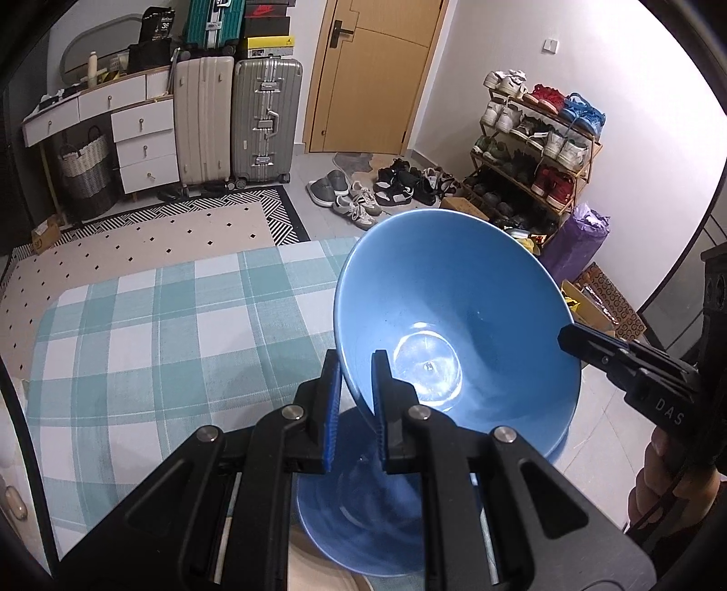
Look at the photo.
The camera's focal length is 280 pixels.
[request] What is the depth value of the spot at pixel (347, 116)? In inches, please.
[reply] 86.0 in.
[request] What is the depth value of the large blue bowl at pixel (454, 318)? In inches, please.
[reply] 9.1 in.
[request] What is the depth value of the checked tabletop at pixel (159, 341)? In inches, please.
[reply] 14.4 in.
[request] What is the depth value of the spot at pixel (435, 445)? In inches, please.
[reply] 2.5 in.
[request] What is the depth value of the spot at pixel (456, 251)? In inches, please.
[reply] 8.6 in.
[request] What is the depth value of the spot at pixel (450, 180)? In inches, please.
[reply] 81.0 in.
